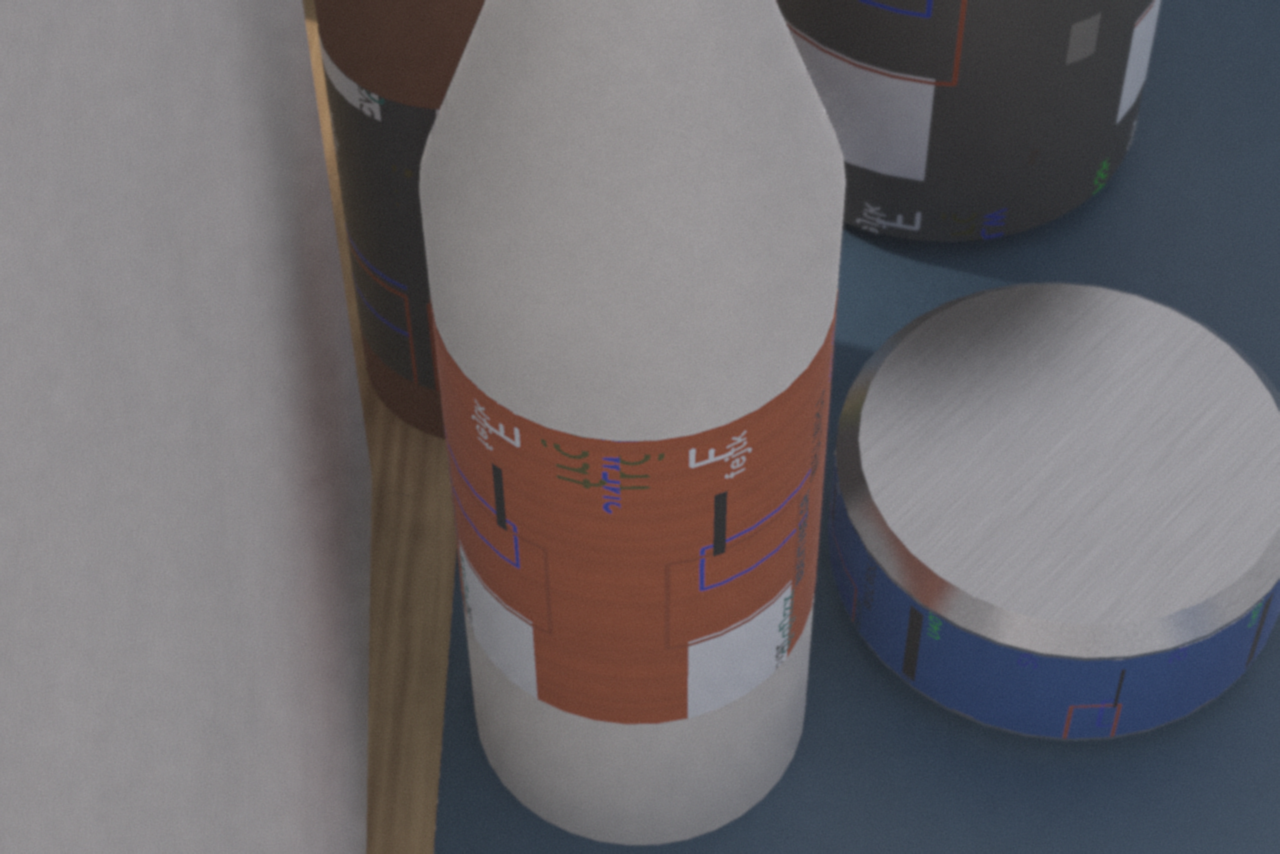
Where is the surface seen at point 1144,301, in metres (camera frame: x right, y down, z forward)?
(0.094, -0.023, 0.490)

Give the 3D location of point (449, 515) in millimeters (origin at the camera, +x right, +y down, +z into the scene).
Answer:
(-37, 17, 503)

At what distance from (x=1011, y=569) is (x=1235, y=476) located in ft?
0.151

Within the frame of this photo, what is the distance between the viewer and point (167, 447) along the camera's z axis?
0.837 ft

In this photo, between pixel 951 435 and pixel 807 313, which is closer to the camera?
pixel 807 313

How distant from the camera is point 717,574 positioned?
15.71 inches

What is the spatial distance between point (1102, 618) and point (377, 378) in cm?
15.4

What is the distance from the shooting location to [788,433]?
384 mm

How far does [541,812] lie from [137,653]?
0.773ft

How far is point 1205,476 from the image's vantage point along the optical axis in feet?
1.524

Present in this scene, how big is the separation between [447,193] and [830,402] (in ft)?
0.582

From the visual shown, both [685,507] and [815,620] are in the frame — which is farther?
[815,620]

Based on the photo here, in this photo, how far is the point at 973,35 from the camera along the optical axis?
0.494 m

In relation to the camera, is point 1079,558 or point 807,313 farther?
point 1079,558

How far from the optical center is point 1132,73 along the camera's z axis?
52.7 cm

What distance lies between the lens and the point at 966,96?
19.92 inches

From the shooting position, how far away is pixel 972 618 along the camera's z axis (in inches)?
17.69
